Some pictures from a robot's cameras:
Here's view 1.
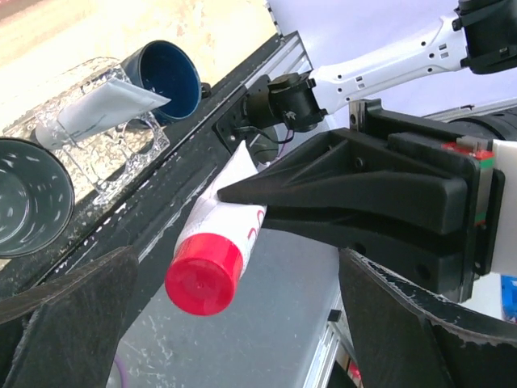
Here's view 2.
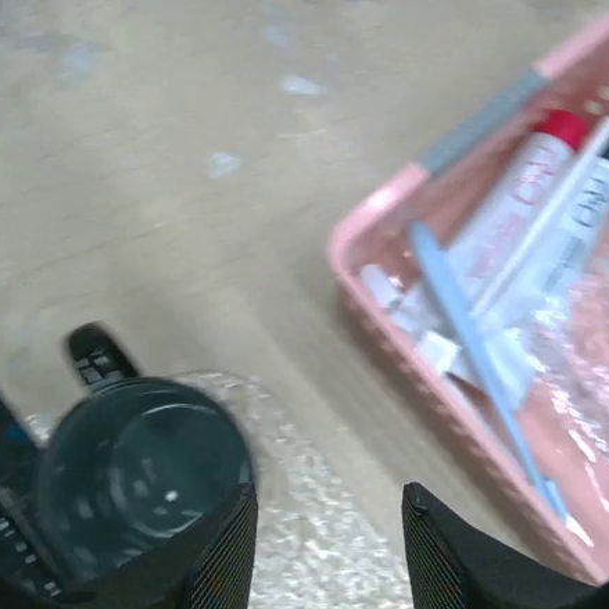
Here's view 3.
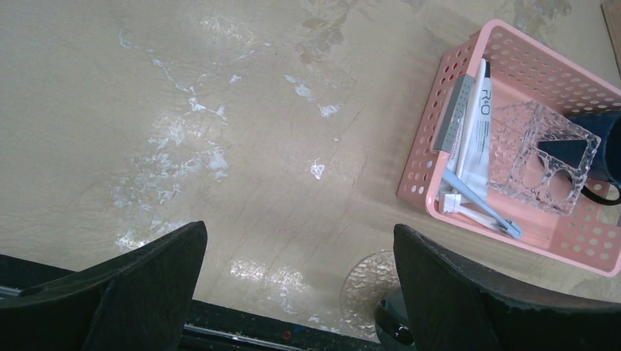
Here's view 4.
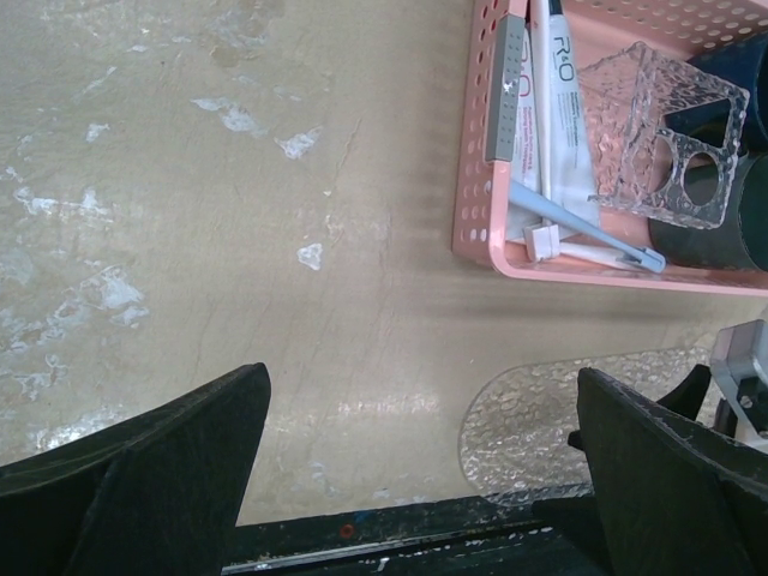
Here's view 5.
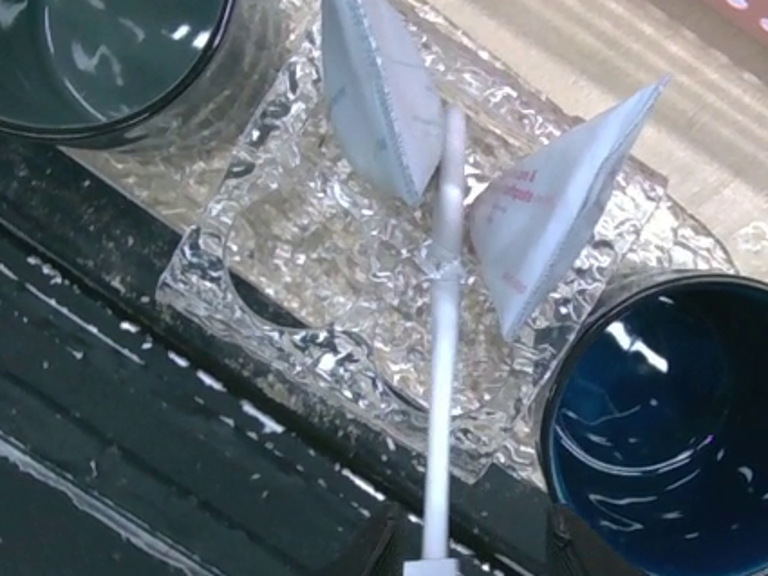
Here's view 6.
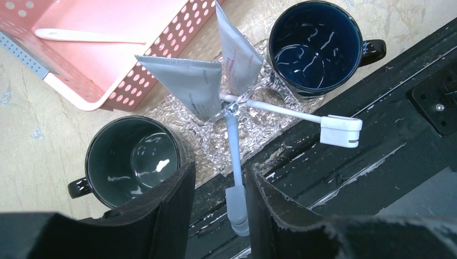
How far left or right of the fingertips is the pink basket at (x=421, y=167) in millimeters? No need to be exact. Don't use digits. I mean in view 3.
right one hundred twenty-seven millimetres
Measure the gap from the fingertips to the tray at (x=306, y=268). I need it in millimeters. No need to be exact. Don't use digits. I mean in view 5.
ninety-one millimetres
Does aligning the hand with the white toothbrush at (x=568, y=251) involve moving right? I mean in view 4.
yes
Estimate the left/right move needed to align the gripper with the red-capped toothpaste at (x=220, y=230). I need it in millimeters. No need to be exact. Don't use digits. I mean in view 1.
left six millimetres
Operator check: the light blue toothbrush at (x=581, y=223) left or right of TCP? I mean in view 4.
right
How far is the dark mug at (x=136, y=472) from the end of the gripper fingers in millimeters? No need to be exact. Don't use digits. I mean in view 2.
one hundred forty millimetres
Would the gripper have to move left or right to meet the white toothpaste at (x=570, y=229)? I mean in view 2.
right
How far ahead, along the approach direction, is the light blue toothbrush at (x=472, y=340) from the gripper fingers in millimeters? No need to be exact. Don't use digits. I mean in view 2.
one hundred fifty-nine millimetres
